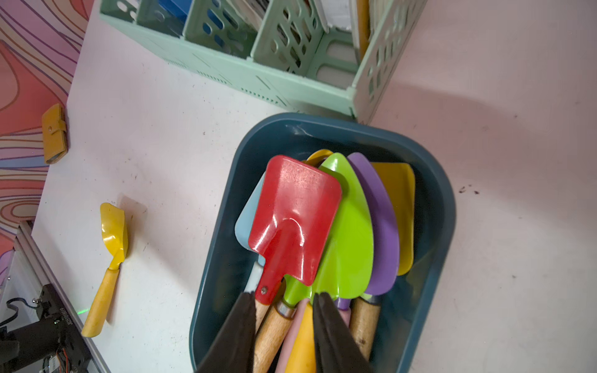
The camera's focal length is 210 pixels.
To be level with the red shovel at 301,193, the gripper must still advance 83mm.
